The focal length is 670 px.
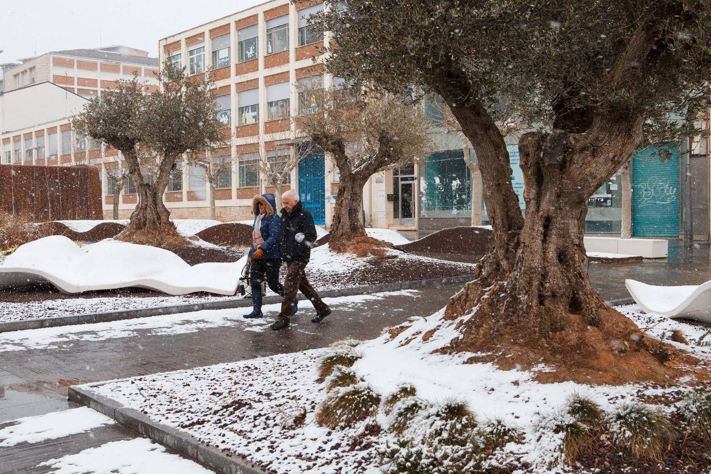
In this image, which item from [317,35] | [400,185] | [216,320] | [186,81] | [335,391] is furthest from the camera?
[400,185]

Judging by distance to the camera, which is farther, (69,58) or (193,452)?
(69,58)

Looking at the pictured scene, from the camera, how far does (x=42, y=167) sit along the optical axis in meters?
27.6

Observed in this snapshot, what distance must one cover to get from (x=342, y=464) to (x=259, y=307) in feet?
18.9

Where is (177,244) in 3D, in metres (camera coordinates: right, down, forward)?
(-5.14, 0.22, 19.27)

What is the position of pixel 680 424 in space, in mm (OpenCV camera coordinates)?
(1828, 1053, 3752)

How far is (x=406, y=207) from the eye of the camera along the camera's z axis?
34.6 metres

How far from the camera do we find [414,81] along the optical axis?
6133mm

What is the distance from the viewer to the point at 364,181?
55.6 feet

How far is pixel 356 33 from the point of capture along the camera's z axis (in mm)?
5793

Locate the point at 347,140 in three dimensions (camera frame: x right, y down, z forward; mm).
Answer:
(-213, -2443, 16859)

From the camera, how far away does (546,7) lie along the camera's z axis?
5277 millimetres

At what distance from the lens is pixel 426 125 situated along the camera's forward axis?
20.0 meters

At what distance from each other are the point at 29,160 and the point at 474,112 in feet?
211

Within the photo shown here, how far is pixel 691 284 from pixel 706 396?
9.60 metres

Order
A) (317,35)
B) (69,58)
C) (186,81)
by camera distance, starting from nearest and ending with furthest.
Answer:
1. (317,35)
2. (186,81)
3. (69,58)

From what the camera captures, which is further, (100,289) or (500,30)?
(100,289)

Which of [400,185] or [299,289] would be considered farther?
[400,185]

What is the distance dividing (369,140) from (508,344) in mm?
13176

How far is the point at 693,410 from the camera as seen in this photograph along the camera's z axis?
3.76 metres

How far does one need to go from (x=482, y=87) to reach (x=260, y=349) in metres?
3.55

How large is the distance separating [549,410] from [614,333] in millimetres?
1218

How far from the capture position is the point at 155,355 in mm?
7012
